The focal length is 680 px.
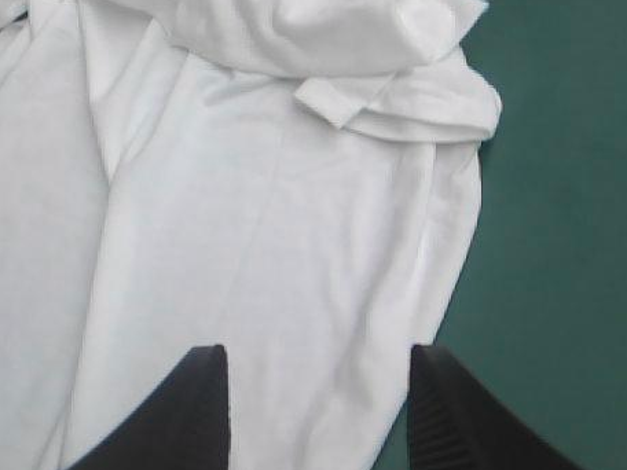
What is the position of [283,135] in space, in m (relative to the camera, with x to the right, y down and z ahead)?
(-0.020, -0.067, 0.456)

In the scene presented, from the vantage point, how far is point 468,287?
39.7 cm

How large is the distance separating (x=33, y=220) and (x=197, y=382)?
38.1 centimetres

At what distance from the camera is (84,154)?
0.464 m

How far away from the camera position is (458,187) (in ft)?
1.401

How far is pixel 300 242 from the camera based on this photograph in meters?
0.417

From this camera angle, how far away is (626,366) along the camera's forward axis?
1.211 feet

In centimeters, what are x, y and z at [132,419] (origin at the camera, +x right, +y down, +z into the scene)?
(-2.4, 2.5, 9.3)

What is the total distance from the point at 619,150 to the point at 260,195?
0.227 metres

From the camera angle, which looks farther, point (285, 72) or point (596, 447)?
point (285, 72)

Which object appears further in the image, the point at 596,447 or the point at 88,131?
the point at 88,131

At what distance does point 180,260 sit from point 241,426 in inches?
4.42

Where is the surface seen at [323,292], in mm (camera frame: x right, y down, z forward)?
(6, 34, 400)

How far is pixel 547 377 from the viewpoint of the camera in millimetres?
370

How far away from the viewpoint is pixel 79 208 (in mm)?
445

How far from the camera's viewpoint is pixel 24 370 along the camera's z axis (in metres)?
0.399

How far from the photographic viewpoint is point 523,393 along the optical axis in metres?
0.368

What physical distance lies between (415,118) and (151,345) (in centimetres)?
22.2

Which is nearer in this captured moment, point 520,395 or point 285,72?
point 520,395

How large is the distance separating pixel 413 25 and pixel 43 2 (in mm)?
293

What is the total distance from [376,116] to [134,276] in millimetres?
189
